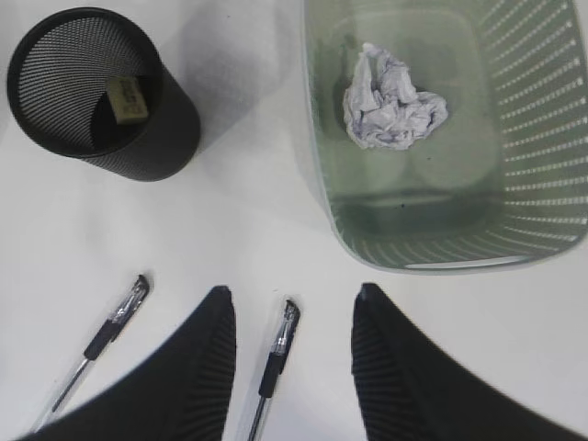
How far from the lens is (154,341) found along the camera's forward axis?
0.33 metres

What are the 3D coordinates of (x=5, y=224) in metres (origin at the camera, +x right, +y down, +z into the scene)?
(-0.214, 0.016, 0.337)

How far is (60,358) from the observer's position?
32.9cm

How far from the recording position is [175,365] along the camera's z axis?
0.08 meters

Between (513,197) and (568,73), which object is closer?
(568,73)

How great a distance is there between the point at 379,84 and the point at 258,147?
0.333 ft

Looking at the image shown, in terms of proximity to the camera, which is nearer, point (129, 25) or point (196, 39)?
point (129, 25)

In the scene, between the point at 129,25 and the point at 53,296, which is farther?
the point at 53,296

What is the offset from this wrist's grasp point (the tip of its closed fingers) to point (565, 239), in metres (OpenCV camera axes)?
(0.151, -0.005, 0.131)

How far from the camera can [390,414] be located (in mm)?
82

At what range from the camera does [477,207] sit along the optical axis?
33.0cm

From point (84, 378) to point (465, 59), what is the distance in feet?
1.20

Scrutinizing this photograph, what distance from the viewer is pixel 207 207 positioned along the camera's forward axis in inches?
13.25

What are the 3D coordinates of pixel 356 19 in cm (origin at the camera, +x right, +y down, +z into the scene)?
(4.6, -13.9, 34.3)

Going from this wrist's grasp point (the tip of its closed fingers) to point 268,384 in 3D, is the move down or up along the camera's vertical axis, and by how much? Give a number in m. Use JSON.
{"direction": "down", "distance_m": 0.102}

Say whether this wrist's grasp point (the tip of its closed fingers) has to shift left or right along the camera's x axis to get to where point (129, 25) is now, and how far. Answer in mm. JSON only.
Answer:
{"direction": "left", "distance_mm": 88}

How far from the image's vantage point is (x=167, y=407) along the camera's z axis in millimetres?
67

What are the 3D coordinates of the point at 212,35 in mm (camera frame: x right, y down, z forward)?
(-64, -128, 347)

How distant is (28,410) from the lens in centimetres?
32.7

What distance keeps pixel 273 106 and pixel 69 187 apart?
16.4 cm

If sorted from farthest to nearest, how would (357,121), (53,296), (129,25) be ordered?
(53,296)
(357,121)
(129,25)

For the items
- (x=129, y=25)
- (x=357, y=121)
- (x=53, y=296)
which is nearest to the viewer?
(x=129, y=25)

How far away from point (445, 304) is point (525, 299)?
5.7 cm

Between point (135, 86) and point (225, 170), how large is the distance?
88 mm

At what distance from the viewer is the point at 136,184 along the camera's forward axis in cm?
33.9

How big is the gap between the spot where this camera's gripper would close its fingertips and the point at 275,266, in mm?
213

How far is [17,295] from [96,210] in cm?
8.3
